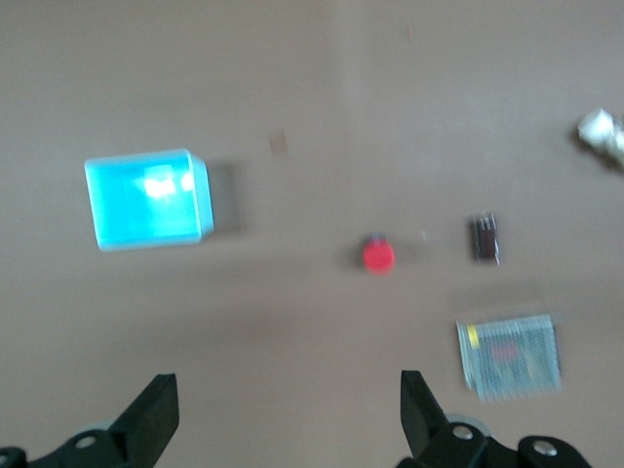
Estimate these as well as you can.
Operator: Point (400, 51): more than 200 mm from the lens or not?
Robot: Yes
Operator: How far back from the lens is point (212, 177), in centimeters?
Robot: Roughly 55.0 cm
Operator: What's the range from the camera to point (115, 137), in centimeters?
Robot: Roughly 55.4 cm
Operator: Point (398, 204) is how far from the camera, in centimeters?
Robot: Roughly 53.4 cm
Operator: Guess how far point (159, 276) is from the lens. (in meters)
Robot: Roughly 0.576 m
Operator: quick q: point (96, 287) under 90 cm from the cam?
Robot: Yes
